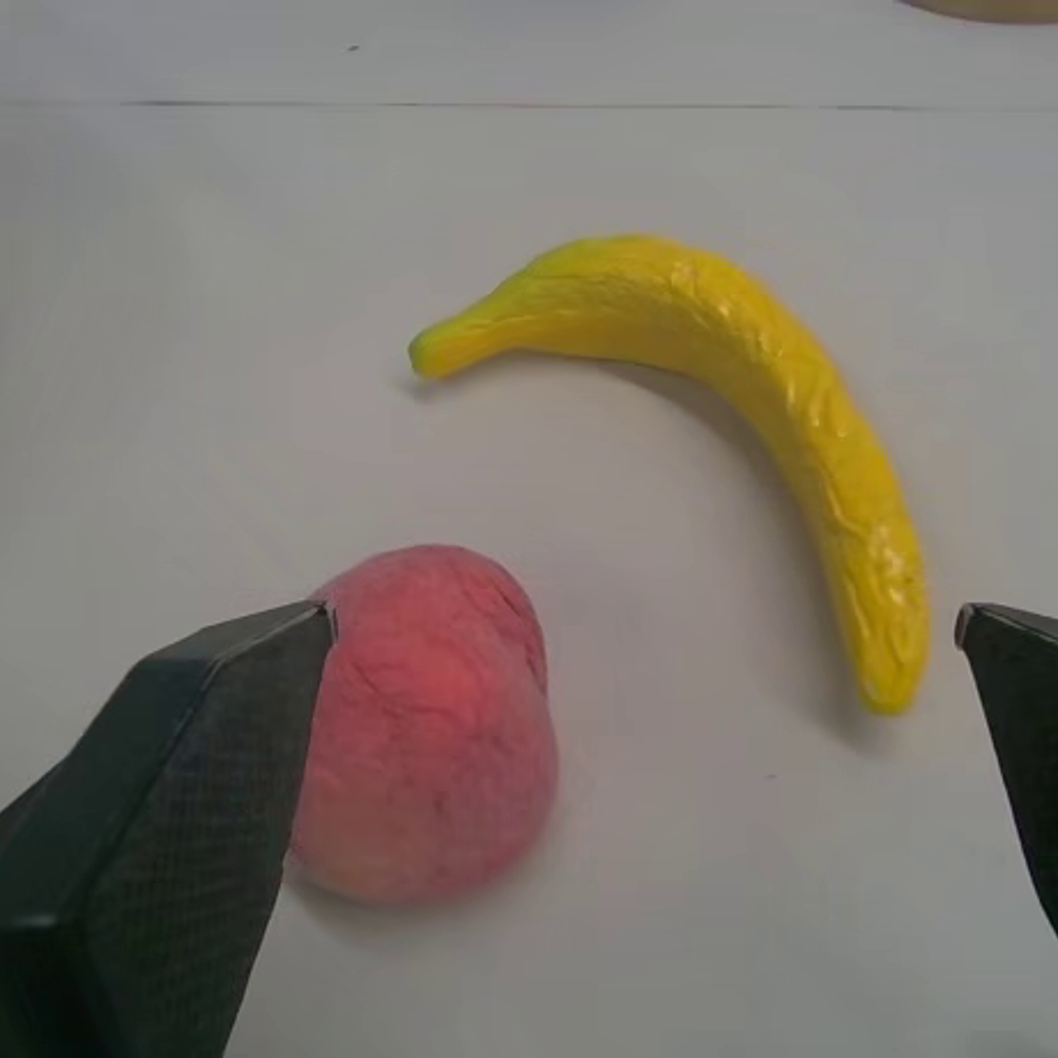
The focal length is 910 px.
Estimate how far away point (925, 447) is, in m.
0.25
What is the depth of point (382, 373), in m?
0.26
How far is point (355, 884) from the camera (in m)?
0.16
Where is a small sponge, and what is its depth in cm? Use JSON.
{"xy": [431, 760], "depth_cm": 14.9}
